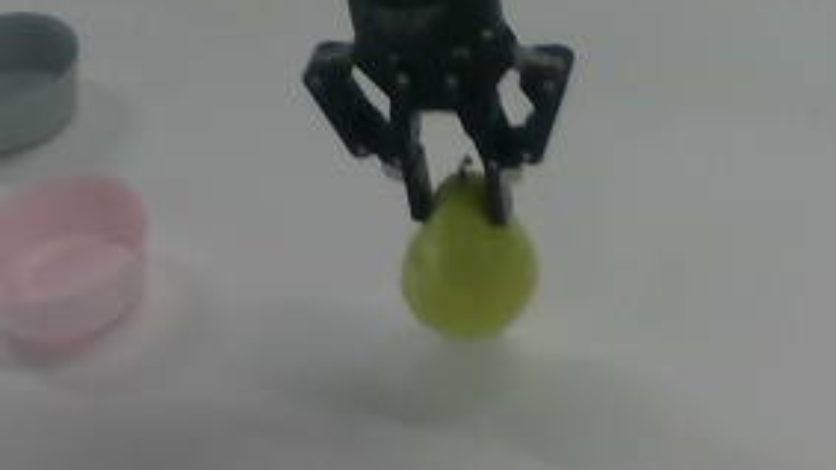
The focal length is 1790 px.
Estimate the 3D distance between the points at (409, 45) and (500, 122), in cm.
9.5
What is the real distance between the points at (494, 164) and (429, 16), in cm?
10.9
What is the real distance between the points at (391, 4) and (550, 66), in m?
0.090
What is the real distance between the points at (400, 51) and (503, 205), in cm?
12.6
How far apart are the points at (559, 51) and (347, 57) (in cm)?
10.7
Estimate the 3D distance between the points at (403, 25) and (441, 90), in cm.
6.3
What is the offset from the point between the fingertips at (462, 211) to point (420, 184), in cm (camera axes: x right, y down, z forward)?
-2.2, -1.5, -0.6
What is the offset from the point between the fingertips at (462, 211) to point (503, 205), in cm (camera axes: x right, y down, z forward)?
2.0, -0.5, -1.9
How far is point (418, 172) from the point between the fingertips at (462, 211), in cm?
3.4
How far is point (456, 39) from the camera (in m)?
0.849
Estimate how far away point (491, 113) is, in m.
0.901
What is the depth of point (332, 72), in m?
0.914
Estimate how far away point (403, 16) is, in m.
0.840
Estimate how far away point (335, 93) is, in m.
0.912
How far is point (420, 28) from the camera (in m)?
0.842
